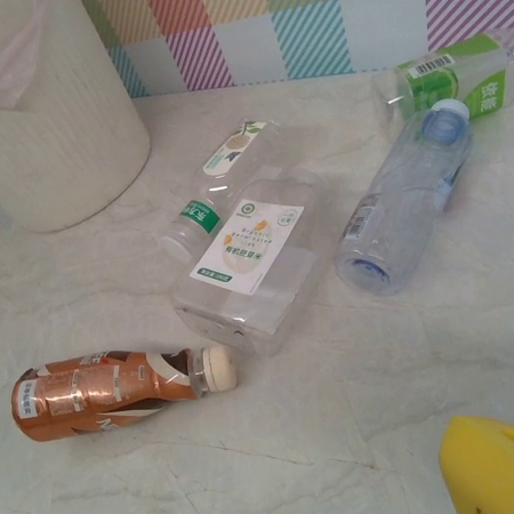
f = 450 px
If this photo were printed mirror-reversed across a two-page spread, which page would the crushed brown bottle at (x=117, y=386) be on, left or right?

right

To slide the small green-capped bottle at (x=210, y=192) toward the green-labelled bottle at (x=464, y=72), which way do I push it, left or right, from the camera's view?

right

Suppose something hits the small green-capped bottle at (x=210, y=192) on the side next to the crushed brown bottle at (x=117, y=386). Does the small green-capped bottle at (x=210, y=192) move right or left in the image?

right

